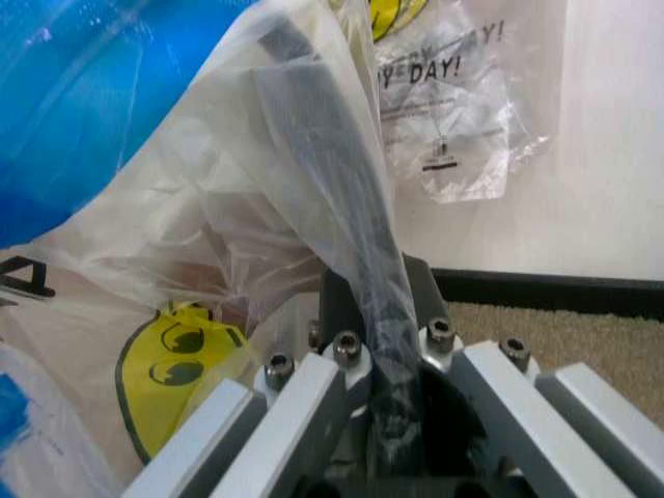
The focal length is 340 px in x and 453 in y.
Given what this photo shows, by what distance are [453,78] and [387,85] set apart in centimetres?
6.6

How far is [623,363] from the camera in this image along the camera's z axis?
0.41 metres

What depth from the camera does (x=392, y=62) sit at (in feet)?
1.13

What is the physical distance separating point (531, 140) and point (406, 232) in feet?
0.61

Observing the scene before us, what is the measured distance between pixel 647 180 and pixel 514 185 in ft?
0.41

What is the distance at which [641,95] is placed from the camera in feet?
1.03

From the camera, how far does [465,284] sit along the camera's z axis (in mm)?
499

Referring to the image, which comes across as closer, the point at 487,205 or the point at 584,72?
the point at 584,72

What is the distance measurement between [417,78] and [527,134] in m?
0.12

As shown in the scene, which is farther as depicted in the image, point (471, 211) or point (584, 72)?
point (471, 211)

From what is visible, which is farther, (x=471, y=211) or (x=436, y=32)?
(x=471, y=211)

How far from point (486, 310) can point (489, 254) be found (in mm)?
75

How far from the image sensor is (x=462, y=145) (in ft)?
1.16

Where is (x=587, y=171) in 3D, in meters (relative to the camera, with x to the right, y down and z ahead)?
(0.282, -0.065, 0.362)

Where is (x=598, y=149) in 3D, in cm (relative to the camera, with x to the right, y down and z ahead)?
(28.2, -8.0, 34.8)

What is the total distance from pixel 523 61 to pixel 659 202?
0.20 m

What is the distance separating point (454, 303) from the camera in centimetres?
51.9

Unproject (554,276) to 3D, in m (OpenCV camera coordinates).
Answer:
(0.299, 0.025, 0.442)

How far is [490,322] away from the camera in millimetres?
488

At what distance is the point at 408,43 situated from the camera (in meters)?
0.34

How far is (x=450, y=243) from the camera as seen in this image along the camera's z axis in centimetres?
47.4
